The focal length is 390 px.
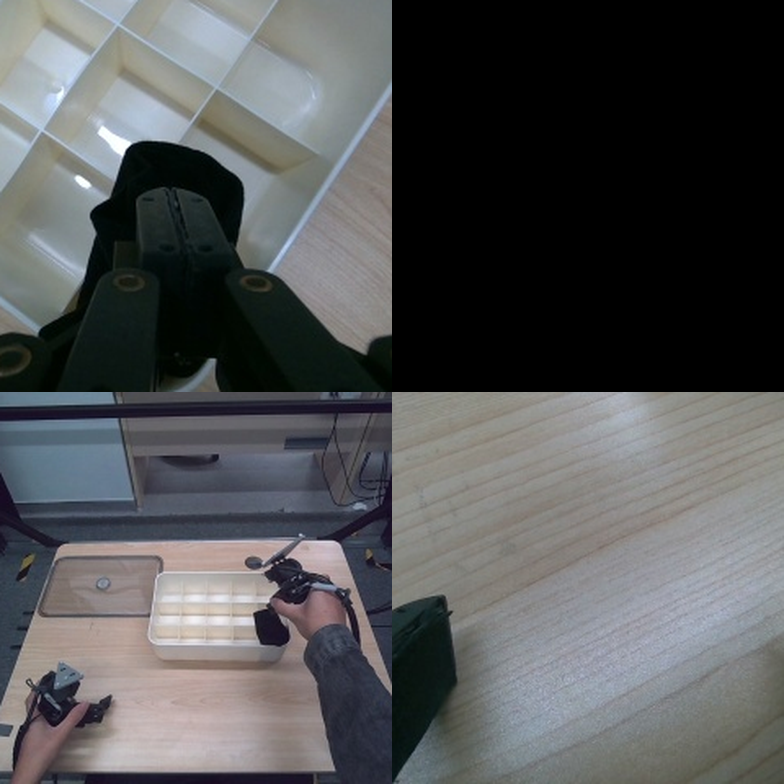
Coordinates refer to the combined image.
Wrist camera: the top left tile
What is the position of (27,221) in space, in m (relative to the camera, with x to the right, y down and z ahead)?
(-0.099, 0.015, 0.213)

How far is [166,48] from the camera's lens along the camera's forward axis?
0.232 metres

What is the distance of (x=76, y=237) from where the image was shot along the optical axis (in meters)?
0.216

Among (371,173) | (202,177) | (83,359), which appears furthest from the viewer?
(371,173)

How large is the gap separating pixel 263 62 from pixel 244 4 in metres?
0.035

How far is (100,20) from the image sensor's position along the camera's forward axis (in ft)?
0.619

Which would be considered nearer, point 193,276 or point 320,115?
point 193,276

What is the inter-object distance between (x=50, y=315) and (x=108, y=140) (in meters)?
0.108

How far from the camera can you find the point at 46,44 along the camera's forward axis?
0.224 metres

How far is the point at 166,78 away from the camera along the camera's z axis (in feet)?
0.674

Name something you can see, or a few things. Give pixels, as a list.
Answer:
- black cloth (177, 166)

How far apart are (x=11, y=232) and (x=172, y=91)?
0.404 ft

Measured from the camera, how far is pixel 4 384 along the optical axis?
47 millimetres

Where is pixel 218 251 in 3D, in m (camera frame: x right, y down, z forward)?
(0.004, 0.012, 0.081)

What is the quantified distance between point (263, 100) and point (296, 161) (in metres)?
0.051

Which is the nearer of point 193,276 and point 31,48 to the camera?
point 193,276

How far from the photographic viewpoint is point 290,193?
0.198 m

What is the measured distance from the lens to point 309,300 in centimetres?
23.0
